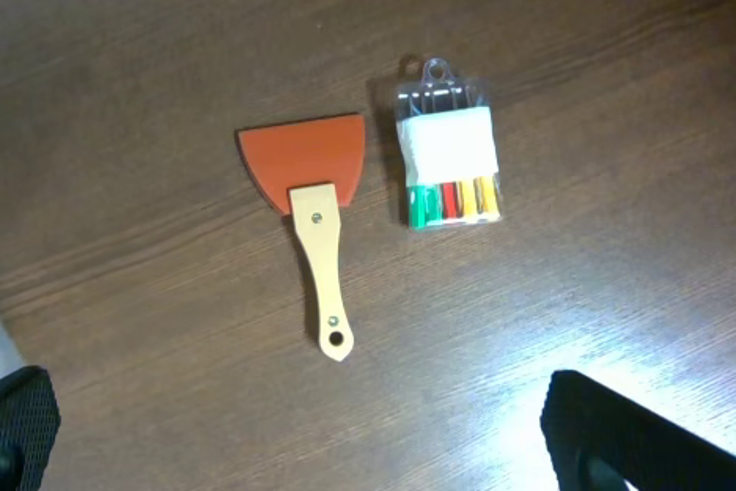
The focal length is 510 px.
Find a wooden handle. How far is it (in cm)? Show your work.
Location: (315, 199)
Opposite edges: (311, 186), (340, 361)
Size in pixels = sqrt((340 - 311)^2 + (361 - 186)^2) = 177 px
True size: about 13.0 cm
Distance = focal length * true size / size in pixels = 510 * 13.0 / 177 = 37.5 cm
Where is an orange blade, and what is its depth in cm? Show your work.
Location: (304, 153)
Opposite edges: (252, 174), (361, 157)
Size in pixels = sqrt((361 - 252)^2 + (174 - 157)^2) = 110 px
True size: about 8.5 cm
Distance = focal length * true size / size in pixels = 510 * 8.5 / 110 = 39.4 cm
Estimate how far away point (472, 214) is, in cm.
38.1
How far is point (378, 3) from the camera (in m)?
0.417
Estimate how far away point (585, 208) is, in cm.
39.7
